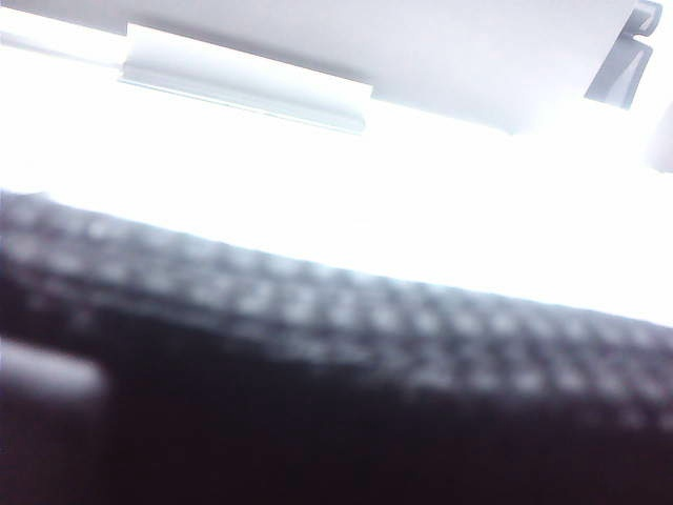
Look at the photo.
real distance the spot at (477, 32) to the spot at (446, 26) (cm): 5.7
the spot at (182, 42) to the spot at (296, 108) straight line (cm): 18.9
range to the spot at (290, 81) (cm): 75.1
distance from the spot at (319, 93) to the spot at (361, 26) (cm): 12.1
the spot at (446, 26) depth (cm): 78.3
viewer distance to the spot at (296, 108) (cm): 77.1
sensor-to-spot at (319, 93) distance (cm): 76.8
range to the spot at (361, 26) (cm): 75.7
